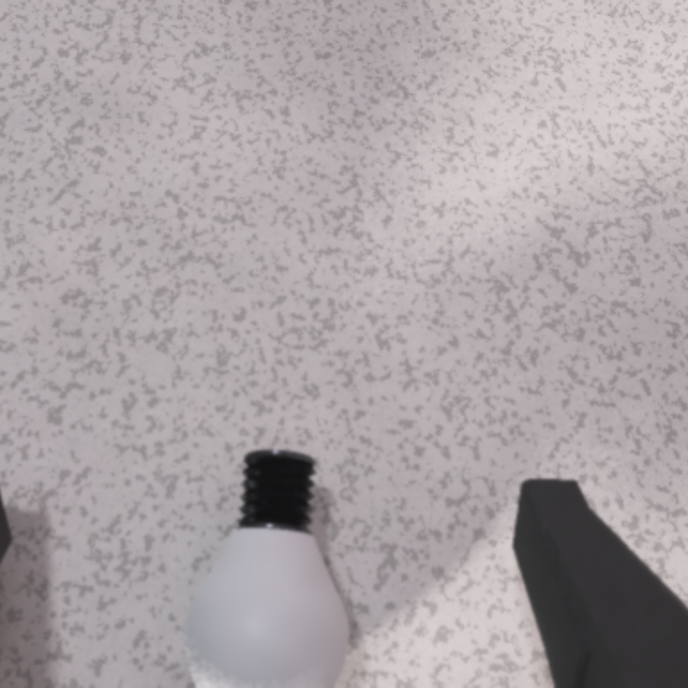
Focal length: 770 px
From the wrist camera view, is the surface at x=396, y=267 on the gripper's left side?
No
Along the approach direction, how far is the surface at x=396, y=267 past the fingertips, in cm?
To be level with the surface at x=396, y=267, the gripper must still advance 5.0 cm.
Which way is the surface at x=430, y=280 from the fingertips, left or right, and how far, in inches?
Laterally, the surface at x=430, y=280 lies away from the gripper tips by 1.2 in to the right.
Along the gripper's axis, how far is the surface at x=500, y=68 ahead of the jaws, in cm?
The axial distance from the jaws to the surface at x=500, y=68 is 8.9 cm.
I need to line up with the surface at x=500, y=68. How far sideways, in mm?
The side-to-side move that centers the gripper on the surface at x=500, y=68 is 48 mm to the right.
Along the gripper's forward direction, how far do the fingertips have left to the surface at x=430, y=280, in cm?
In the gripper's forward direction, the gap from the tips to the surface at x=430, y=280 measures 4.8 cm.
